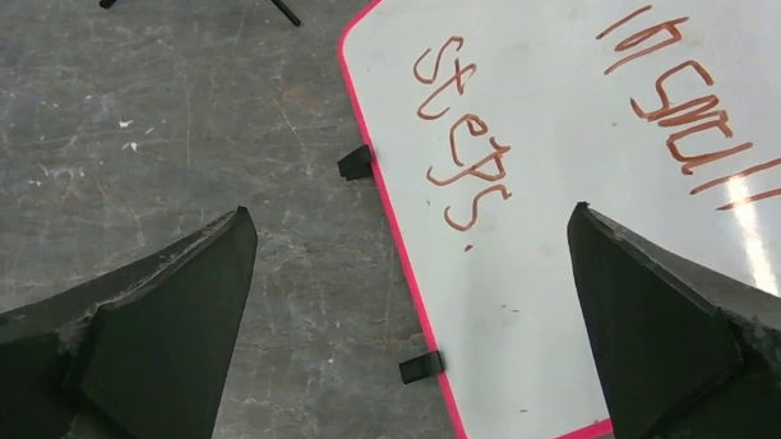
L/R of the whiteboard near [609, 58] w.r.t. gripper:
right
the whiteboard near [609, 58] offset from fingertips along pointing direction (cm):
16.5
